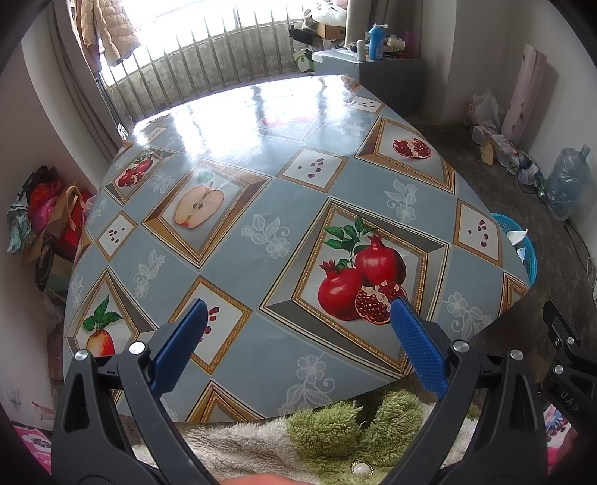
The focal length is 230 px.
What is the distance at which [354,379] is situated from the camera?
14.2cm

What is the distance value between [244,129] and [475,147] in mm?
1341

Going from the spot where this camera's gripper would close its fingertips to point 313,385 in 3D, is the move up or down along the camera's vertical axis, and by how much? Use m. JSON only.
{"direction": "down", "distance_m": 0.073}

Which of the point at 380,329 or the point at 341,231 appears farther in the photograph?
the point at 341,231

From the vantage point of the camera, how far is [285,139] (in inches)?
12.23

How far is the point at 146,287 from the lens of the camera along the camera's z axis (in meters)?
0.204

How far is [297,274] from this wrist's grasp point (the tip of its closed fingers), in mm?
66

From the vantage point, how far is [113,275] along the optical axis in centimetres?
21.5

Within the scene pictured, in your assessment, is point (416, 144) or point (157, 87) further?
point (157, 87)

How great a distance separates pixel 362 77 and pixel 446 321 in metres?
1.040

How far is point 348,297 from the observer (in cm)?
17.9

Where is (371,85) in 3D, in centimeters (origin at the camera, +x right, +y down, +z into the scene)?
(33.4, -72.1, 87.5)

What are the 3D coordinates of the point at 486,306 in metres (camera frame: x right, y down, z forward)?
(0.169, 0.062, 0.151)

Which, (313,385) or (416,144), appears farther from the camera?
(416,144)

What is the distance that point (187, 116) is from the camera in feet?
1.405

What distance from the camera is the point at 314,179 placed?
10.14 inches

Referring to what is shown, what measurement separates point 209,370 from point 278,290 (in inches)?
3.62

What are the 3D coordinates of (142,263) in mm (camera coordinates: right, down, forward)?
(-186, 30, 221)

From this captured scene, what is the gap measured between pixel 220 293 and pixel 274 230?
0.262ft

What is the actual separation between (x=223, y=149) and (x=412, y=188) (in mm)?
270

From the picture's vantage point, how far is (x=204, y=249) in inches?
8.72

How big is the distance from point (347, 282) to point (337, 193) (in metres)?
0.102

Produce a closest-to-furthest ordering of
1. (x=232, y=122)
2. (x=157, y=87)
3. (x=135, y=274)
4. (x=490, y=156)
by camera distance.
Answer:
(x=135, y=274) → (x=232, y=122) → (x=490, y=156) → (x=157, y=87)

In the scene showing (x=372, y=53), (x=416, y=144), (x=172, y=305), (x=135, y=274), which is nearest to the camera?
(x=172, y=305)

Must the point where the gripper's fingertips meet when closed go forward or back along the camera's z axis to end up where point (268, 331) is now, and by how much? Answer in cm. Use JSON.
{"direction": "forward", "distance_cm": 4.0}

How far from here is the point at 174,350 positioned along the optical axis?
6.9 cm

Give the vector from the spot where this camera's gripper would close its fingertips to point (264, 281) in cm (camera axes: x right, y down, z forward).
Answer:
(-3.2, 0.3, 6.5)
